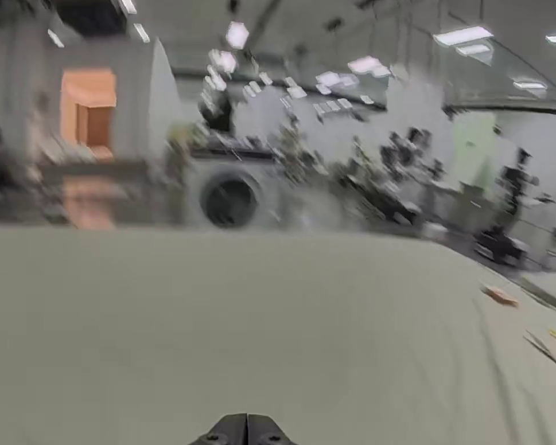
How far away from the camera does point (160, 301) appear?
548 mm

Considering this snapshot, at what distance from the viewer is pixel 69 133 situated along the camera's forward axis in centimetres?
589.7

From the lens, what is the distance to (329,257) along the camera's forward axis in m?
0.919

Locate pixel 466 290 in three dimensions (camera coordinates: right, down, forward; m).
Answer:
(0.528, 0.169, 0.802)

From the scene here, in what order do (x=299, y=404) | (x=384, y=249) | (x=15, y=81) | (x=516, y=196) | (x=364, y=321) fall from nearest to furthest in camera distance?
(x=299, y=404), (x=364, y=321), (x=384, y=249), (x=516, y=196), (x=15, y=81)

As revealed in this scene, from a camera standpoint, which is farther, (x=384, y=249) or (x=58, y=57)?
(x=58, y=57)

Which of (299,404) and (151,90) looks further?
(151,90)

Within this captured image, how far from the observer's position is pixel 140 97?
611.8 centimetres

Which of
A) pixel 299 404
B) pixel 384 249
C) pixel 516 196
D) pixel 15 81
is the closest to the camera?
pixel 299 404

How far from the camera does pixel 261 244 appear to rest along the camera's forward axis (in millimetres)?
957

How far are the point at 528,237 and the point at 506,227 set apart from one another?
2.760 feet

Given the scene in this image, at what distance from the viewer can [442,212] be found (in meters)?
6.104

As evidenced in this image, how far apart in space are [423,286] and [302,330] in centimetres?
43.8

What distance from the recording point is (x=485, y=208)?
15.702ft

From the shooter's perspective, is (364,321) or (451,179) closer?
(364,321)

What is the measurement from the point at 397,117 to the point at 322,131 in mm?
1988

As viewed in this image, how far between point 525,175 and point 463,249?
1361mm

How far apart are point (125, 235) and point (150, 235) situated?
2.97 inches

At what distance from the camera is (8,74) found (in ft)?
14.759

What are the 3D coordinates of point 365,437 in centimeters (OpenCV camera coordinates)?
(10.5, 23.5, 30.2)

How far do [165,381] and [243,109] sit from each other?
8.055 meters

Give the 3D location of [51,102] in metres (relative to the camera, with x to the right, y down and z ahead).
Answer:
(-4.641, -2.753, 5.549)

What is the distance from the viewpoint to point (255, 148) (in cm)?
212.4
